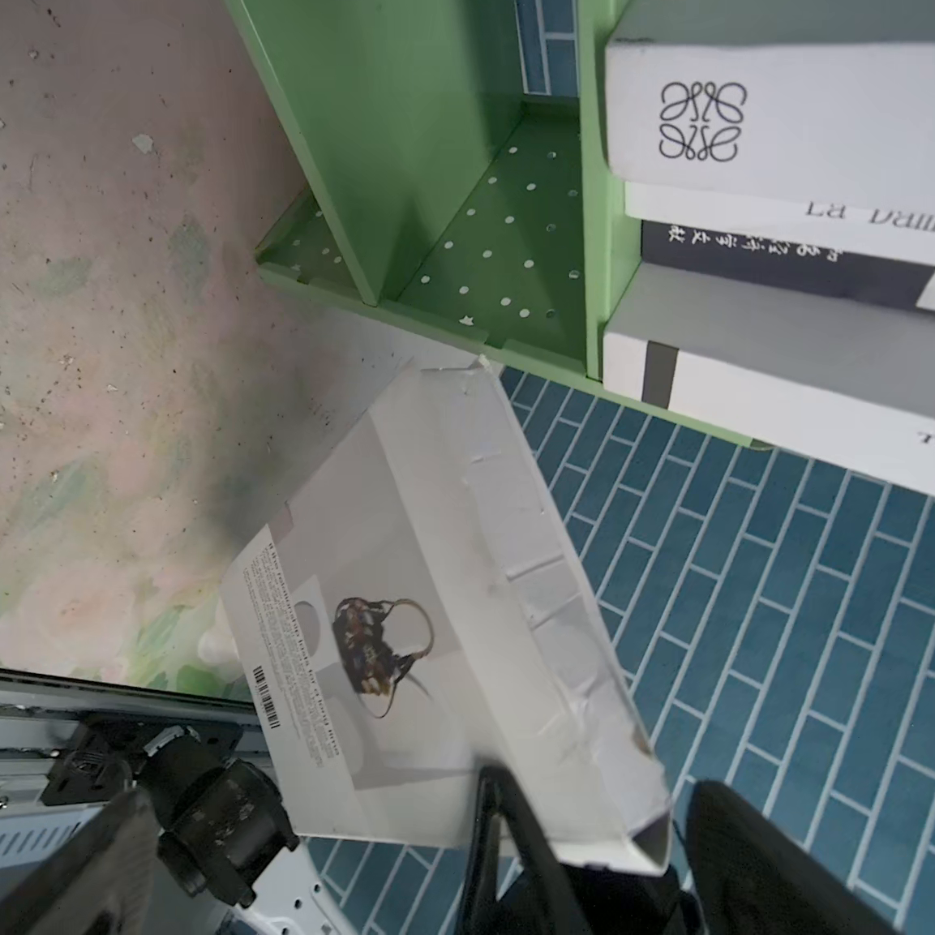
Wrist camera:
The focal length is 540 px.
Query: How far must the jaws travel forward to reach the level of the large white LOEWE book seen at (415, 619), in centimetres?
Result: 11.0 centimetres
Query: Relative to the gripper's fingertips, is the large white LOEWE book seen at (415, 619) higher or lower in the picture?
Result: higher
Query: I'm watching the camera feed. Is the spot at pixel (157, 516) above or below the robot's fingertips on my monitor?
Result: above
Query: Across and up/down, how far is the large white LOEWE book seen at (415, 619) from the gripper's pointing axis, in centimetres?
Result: right by 0.1 centimetres / down by 5.0 centimetres
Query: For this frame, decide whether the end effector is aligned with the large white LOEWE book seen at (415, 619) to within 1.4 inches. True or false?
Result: false
